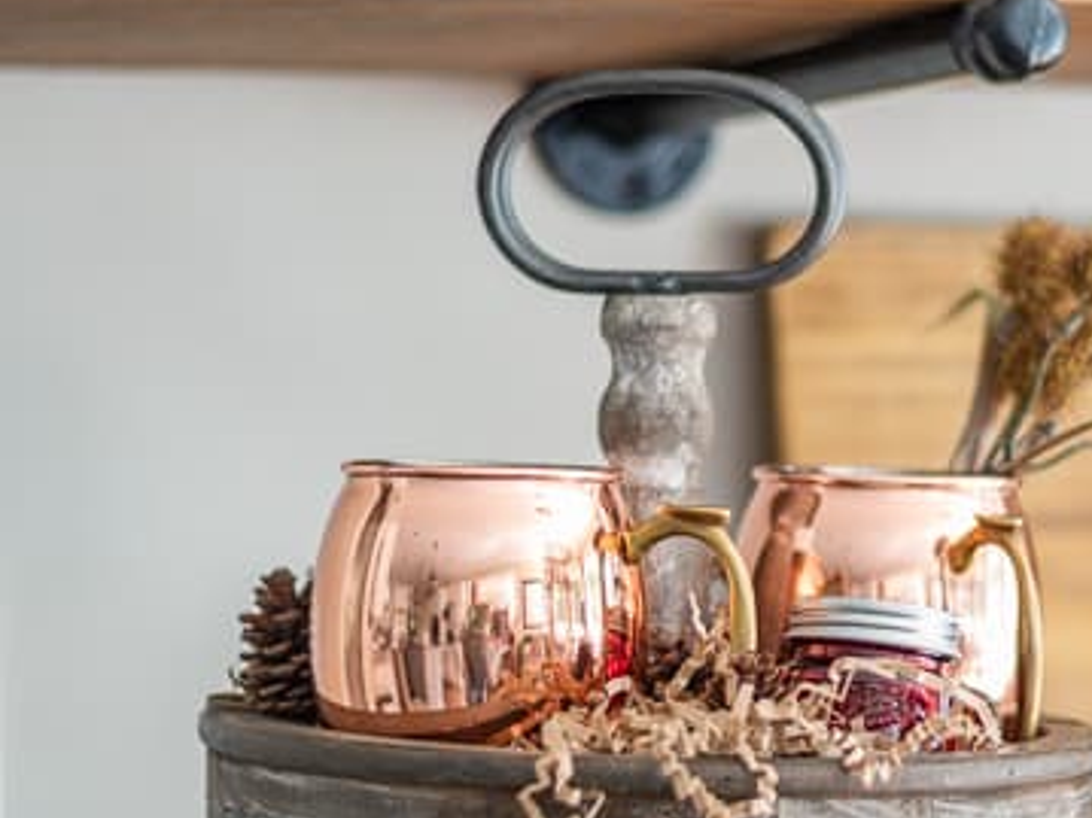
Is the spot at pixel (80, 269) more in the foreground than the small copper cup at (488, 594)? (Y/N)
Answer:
N
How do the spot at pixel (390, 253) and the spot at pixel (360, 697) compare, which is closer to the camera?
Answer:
the spot at pixel (360, 697)
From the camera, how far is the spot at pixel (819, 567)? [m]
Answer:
1.46 metres
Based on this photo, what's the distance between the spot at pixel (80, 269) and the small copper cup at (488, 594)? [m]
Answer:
0.34 metres
